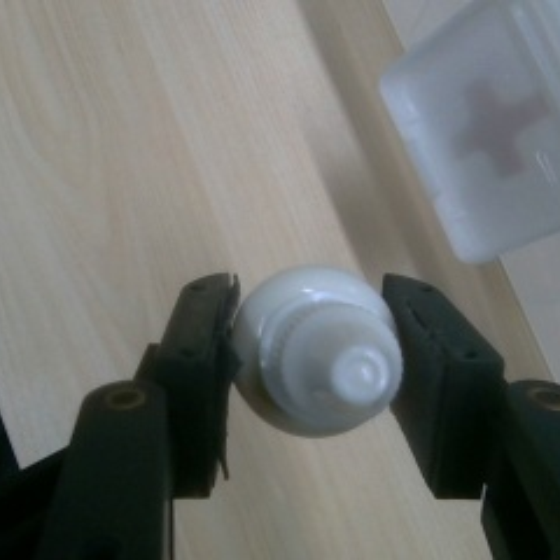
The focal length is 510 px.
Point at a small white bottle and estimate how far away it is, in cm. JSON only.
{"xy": [323, 362], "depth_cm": 7.4}
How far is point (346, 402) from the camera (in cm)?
7.4
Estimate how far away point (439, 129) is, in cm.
15.8
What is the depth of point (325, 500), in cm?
20.5
